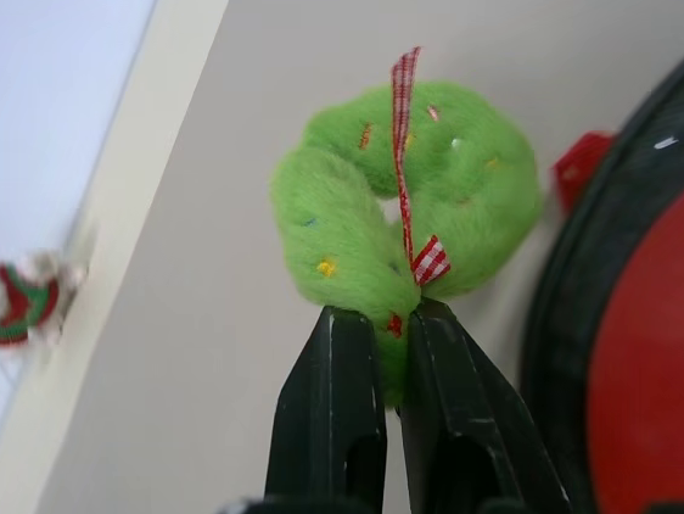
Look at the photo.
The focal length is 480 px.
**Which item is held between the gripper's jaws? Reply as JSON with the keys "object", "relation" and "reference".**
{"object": "fuzzy green wreath", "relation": "between", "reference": "black gripper jaws"}

**Check which of pixel <124, 135> and the spot @ <407, 212> is farther from the camera.**
pixel <124, 135>

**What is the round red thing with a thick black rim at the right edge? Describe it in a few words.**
A round red object with a black rim, perhaps a container

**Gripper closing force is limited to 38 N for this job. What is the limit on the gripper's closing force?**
The gripper's closing force is limited to 38 N.

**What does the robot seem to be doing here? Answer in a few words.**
Picking up or placing a soft ornament

**What depth would a depth sensor at the camera report for pixel <588, 390>? Report lengths in cm. No need to be exact. Write numbers in words.**
twelve centimetres

**how far away is pixel <286, 251> from the camera in this shot
Report lengths in cm. No need to be exact. Write numbers in words.**
nine centimetres

